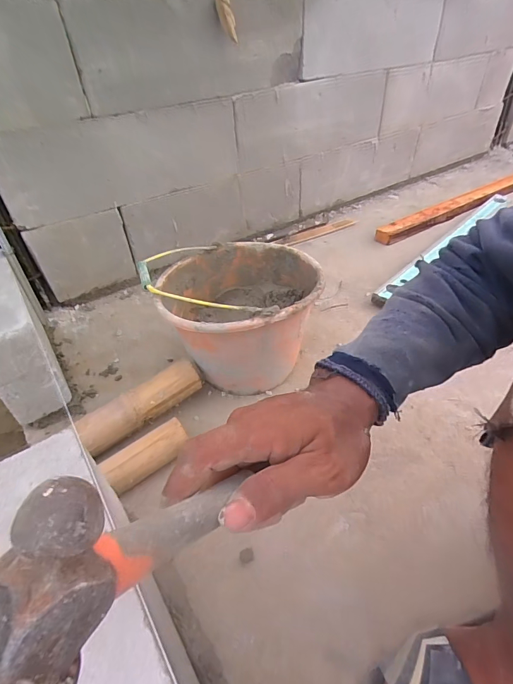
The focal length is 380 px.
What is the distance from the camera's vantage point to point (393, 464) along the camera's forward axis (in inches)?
24.99

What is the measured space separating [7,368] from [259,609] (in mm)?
555

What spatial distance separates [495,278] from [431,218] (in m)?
1.201

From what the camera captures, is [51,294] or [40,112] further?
[51,294]

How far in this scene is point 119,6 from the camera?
78.8 centimetres

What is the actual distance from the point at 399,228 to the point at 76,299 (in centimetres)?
103.4

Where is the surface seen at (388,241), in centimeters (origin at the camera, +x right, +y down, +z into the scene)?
(44.0, -33.3, 125.5)

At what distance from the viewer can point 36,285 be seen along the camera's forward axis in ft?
3.200

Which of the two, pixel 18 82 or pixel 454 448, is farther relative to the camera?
pixel 18 82

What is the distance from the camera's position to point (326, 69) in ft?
4.781

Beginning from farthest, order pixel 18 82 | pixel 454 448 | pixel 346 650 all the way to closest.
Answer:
pixel 18 82 > pixel 454 448 > pixel 346 650

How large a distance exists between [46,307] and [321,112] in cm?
104.0

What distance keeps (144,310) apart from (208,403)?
15.48 inches

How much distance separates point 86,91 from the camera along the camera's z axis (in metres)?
0.839

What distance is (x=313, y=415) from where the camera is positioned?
0.787 ft

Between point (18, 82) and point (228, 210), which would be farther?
point (228, 210)

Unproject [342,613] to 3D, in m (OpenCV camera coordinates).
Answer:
(0.118, 0.370, 0.515)

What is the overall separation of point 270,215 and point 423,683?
1226 mm

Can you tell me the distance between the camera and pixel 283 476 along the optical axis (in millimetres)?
211

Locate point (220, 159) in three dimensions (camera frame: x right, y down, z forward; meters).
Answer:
(-0.104, -0.524, 1.085)

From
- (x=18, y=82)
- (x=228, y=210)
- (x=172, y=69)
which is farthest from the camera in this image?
(x=228, y=210)

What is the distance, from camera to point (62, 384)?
73.5 cm

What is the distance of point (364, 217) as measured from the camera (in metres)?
1.416
